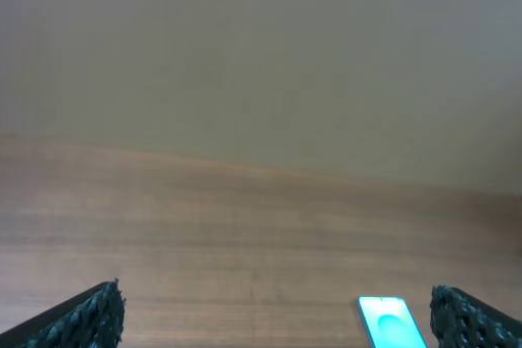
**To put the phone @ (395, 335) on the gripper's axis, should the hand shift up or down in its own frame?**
Down.

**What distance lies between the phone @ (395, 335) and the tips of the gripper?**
366 millimeters.

